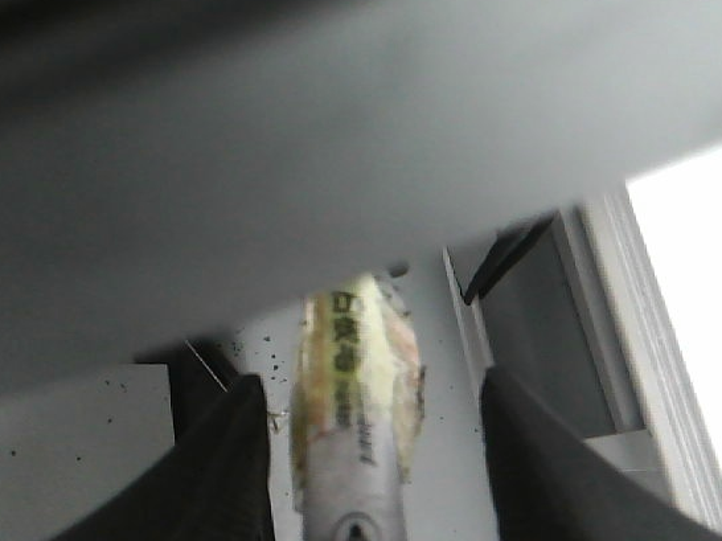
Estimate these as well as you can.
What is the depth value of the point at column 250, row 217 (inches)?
2.9
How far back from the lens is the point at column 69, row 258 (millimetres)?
73
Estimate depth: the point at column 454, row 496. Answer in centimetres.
103.9
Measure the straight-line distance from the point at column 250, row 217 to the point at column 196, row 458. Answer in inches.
1.3
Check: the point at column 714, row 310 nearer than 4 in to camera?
No
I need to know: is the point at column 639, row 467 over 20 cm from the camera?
Yes
